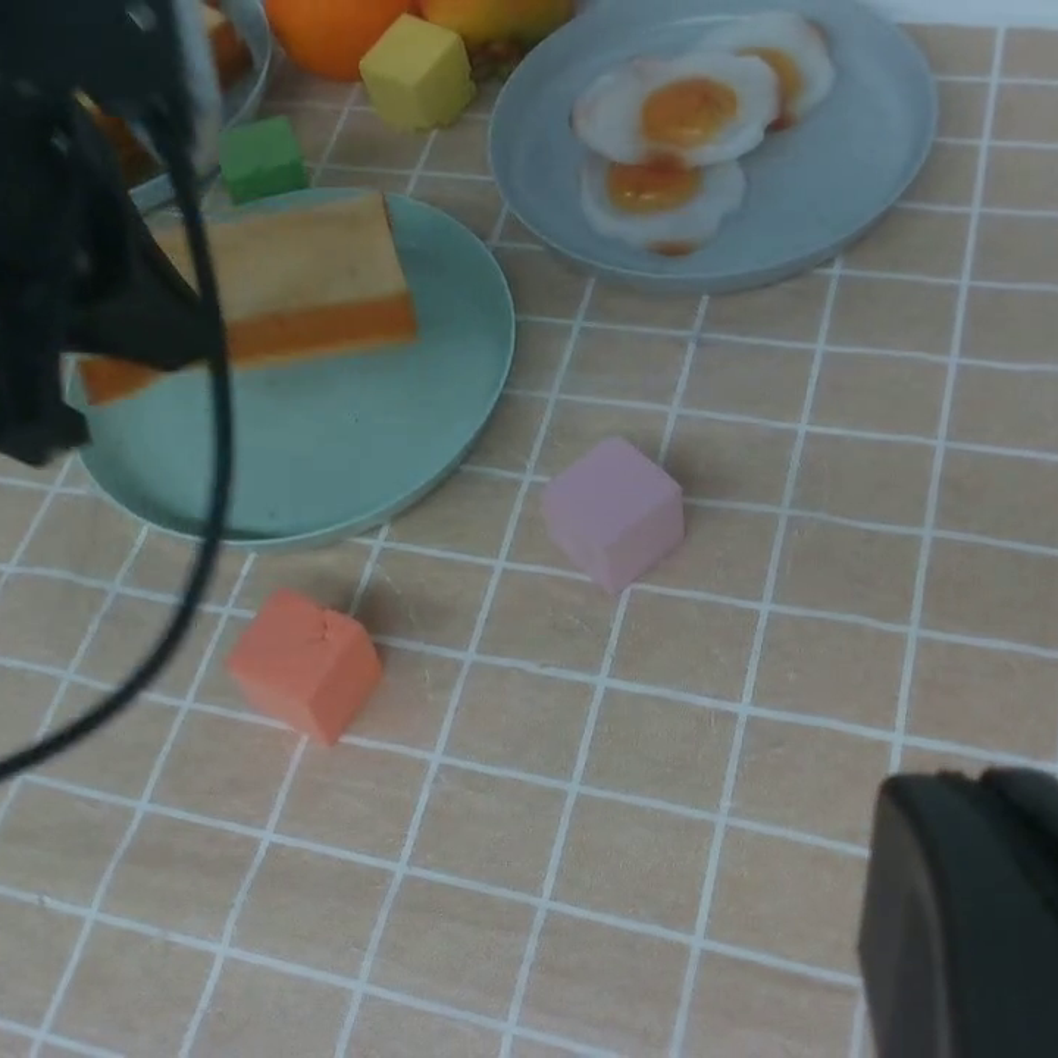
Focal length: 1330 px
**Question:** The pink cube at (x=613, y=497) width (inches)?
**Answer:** about 1.8in

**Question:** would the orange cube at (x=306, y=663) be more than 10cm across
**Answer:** no

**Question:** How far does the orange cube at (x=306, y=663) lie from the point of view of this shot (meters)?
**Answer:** about 0.445m

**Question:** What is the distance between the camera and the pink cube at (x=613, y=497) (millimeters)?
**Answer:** about 458mm

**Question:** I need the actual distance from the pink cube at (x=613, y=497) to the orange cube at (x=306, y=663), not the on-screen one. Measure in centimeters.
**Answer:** about 11.9cm

